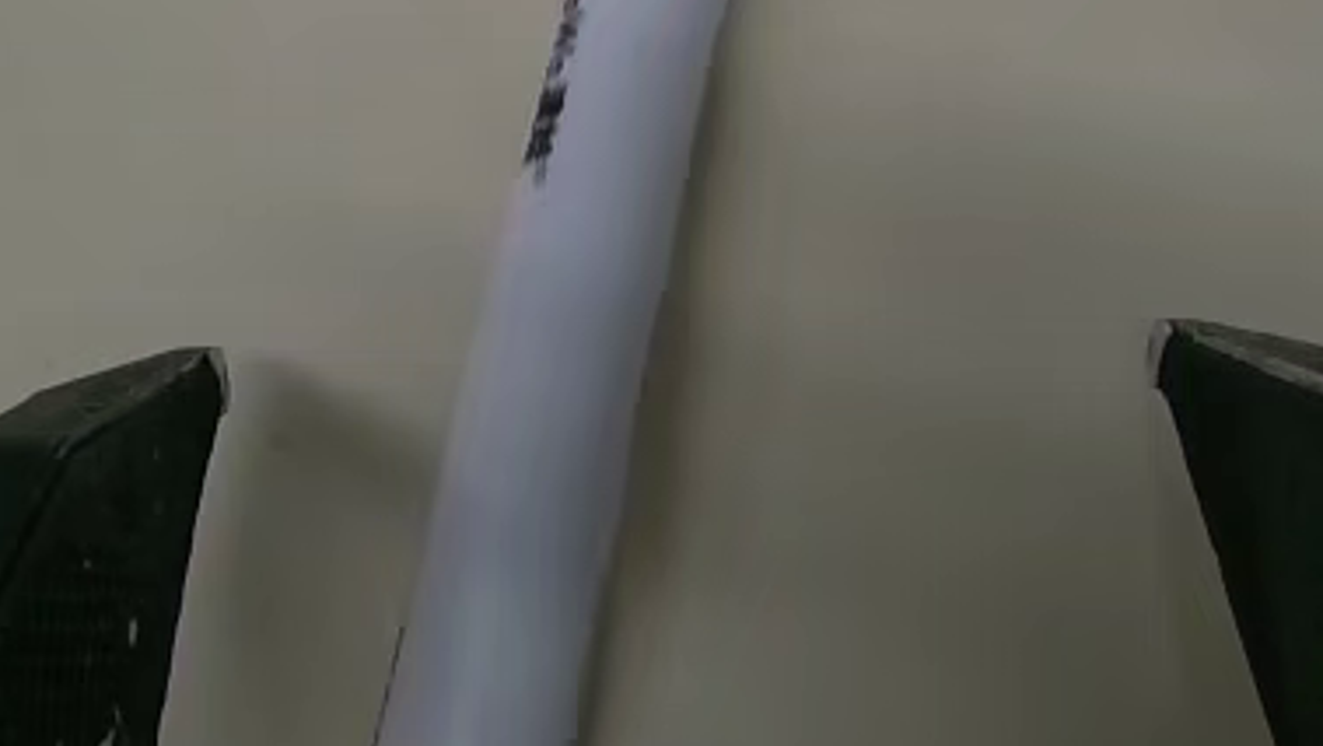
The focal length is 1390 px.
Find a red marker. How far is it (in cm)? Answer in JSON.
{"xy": [561, 320], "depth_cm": 10.7}
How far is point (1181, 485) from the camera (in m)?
0.110
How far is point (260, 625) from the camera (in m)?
0.112
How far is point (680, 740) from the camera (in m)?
0.109
